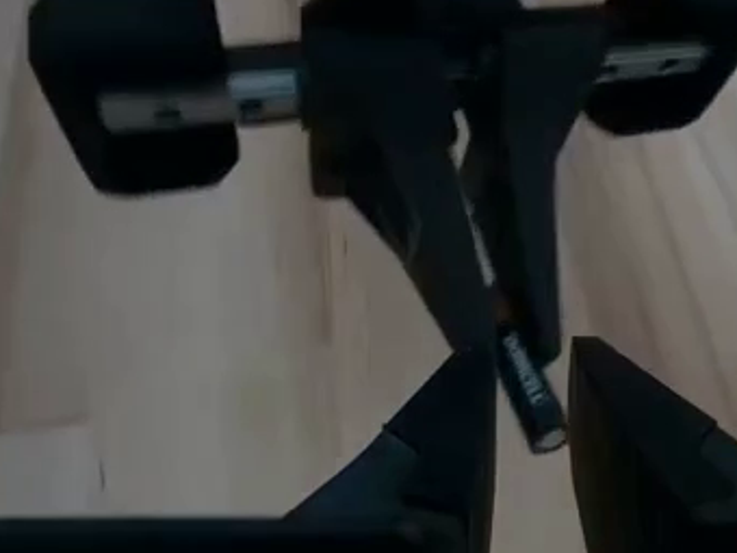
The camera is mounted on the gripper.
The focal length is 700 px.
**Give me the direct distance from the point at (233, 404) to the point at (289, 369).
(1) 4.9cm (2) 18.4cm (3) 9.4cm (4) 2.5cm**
(4)

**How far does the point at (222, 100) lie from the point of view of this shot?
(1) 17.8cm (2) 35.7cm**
(1)

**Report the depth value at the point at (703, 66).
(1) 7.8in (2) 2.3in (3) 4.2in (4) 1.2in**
(1)

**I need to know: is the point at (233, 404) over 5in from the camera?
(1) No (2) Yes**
(2)

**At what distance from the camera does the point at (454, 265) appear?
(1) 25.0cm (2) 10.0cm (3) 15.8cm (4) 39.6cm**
(3)

